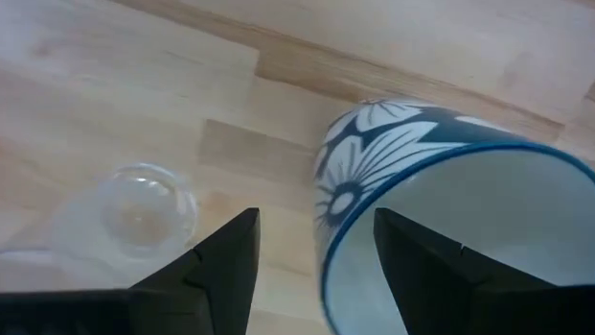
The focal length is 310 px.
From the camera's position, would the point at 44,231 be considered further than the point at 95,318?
Yes

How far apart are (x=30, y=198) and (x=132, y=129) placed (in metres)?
0.086

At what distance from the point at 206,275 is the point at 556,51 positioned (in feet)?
0.660

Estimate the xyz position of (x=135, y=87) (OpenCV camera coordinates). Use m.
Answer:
(-0.087, -0.043, 0.166)

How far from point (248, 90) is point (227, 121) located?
21mm

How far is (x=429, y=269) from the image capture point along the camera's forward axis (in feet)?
0.243

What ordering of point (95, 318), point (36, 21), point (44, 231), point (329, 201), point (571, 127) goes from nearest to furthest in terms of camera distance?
point (95, 318)
point (329, 201)
point (36, 21)
point (571, 127)
point (44, 231)

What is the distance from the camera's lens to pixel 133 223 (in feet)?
0.650

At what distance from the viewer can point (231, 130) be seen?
0.175 m

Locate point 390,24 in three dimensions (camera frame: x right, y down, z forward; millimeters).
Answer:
(47, -72, 156)

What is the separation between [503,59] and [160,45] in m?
0.179

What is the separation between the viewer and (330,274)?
3.47 inches

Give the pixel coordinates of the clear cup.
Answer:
[143,212]

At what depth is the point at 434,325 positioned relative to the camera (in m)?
0.073

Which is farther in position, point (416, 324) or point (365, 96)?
point (365, 96)

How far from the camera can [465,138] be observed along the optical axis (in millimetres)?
83

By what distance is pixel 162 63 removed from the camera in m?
0.161

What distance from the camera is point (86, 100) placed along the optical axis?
0.168 meters
